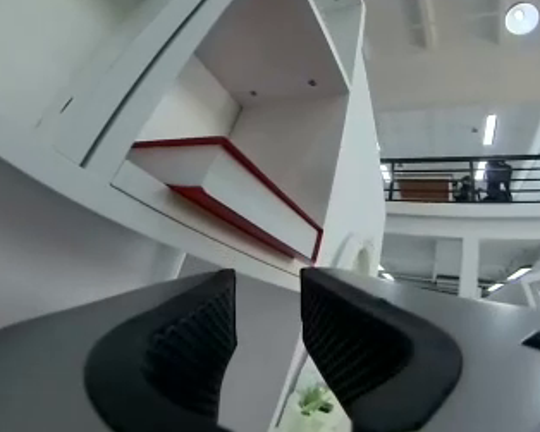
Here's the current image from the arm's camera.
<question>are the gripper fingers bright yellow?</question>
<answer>no, they're black</answer>
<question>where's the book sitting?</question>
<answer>It's lying in an open compartment of the white shelf.</answer>
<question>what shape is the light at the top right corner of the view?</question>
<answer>round</answer>
<question>For the red book at column 224, row 188 and the spot at pixel column 374, row 78, which is farther from the camera? Answer in JSON.</question>
<answer>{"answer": "spot at pixel column 374, row 78"}</answer>
